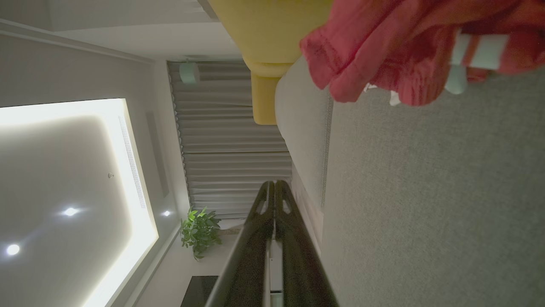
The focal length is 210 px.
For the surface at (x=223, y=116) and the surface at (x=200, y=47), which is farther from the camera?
surface at (x=223, y=116)
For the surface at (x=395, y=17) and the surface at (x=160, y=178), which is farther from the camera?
surface at (x=160, y=178)
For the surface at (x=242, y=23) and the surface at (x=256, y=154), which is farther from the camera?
surface at (x=256, y=154)
